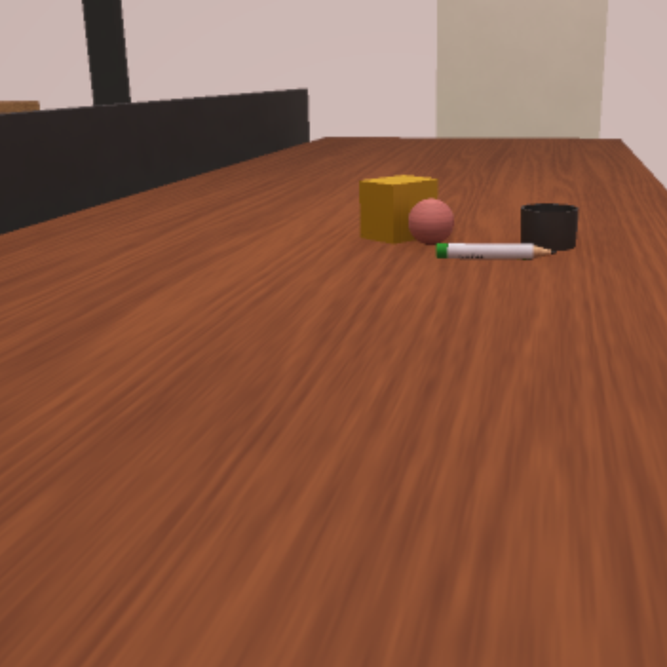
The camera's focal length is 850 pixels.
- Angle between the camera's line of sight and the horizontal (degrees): 17 deg
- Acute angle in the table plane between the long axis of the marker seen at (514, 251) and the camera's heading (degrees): 79 deg
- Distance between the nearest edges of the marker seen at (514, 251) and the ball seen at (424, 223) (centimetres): 3cm
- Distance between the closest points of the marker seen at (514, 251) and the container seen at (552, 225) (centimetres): 3cm
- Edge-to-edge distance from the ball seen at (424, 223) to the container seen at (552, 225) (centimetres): 6cm
